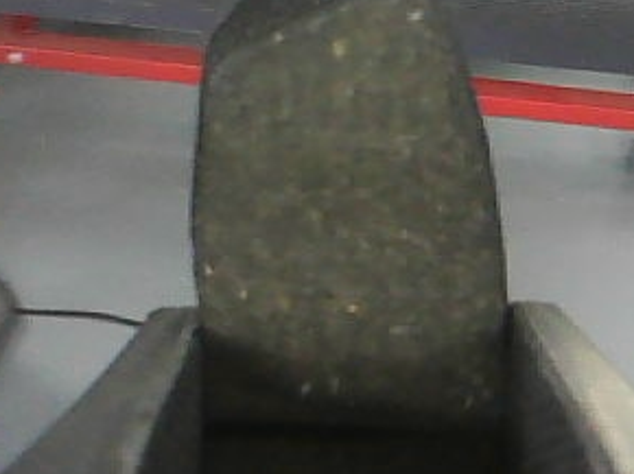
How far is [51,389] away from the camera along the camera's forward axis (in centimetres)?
143.3

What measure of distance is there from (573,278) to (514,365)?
1.431 metres

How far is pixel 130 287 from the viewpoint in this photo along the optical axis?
1534 mm

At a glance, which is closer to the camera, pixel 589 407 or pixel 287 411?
pixel 589 407

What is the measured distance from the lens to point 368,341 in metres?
0.120

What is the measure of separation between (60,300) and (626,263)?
2.594 feet

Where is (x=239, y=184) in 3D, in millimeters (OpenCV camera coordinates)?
(-9, -6, 124)

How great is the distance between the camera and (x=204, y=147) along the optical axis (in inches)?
5.00

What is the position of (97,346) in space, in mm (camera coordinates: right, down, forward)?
(-290, 143, 1471)

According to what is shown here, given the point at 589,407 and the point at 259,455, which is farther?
the point at 259,455

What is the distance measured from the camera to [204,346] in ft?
0.395

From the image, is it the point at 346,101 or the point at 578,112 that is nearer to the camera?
the point at 346,101

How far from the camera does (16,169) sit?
1696 millimetres

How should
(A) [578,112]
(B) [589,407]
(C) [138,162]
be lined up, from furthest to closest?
(C) [138,162]
(A) [578,112]
(B) [589,407]

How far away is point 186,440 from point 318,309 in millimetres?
20

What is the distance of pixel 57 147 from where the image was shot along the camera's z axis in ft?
5.656

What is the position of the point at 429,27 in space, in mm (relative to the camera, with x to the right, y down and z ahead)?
(13, -24, 121)

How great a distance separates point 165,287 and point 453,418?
142.7 centimetres

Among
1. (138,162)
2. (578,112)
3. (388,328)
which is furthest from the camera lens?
(138,162)

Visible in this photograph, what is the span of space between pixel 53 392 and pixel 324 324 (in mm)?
1362

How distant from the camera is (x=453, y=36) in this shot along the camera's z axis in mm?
124

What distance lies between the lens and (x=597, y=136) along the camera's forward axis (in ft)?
5.502
